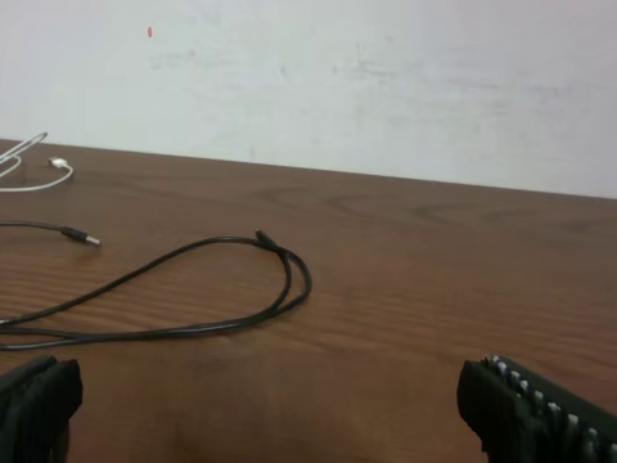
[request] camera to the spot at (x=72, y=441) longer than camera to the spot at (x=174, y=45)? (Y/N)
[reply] N
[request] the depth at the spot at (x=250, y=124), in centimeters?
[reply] About 58.4 cm
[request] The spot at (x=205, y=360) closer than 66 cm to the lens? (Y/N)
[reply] Y
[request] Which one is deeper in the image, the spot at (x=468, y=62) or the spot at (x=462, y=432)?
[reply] The spot at (x=468, y=62)
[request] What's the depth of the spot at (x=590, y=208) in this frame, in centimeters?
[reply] About 61.2 cm
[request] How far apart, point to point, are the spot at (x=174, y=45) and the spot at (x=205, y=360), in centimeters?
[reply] About 42.2 cm
